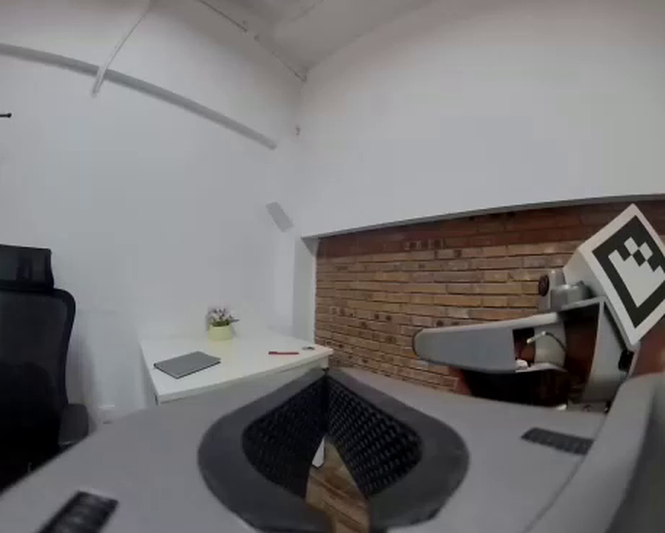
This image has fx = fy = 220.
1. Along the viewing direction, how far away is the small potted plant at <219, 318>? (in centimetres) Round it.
116
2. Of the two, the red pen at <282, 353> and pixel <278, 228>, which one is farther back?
pixel <278, 228>
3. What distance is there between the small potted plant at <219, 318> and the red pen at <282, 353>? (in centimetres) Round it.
44
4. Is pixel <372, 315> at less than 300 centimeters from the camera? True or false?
true
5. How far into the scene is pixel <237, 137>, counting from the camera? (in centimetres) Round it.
141
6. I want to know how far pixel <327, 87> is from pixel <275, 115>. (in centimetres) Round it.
55
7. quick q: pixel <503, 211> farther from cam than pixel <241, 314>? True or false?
false
